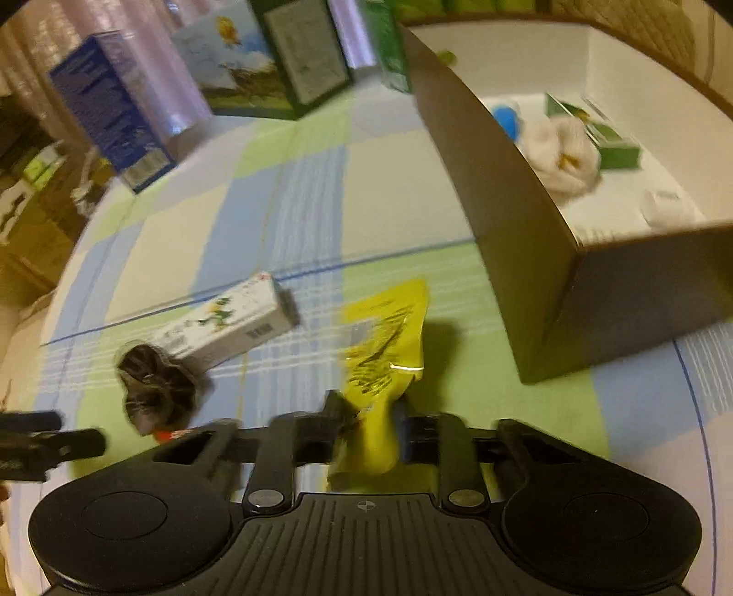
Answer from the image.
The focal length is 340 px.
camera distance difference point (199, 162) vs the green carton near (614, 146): 22 cm
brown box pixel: (526, 239)
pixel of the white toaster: not found
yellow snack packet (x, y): (387, 348)
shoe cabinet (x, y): no shoe cabinet visible
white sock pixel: (563, 155)
